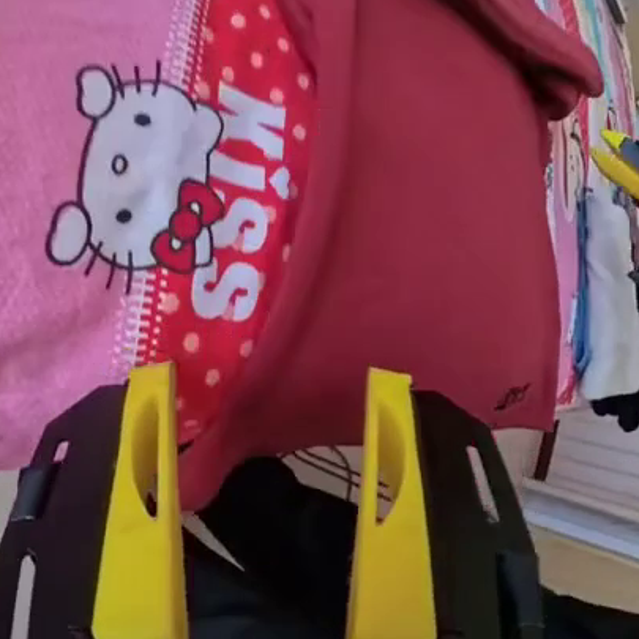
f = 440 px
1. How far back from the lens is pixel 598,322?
0.74 m
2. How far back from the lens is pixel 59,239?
0.16 m
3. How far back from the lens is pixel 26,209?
0.15 m
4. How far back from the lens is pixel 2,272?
0.14 m
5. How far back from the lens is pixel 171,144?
0.19 m
